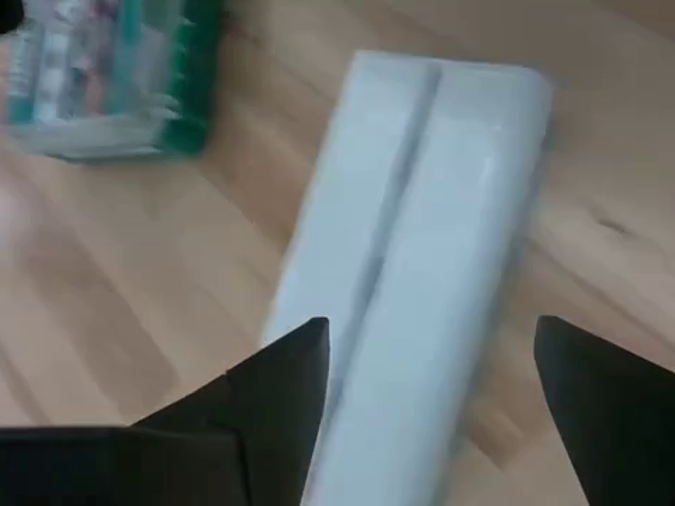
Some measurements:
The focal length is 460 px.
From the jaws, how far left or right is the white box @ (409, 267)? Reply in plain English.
From here, 0.3 cm to the left.

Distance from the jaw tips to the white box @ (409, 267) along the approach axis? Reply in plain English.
6.0 cm from the fingertips.

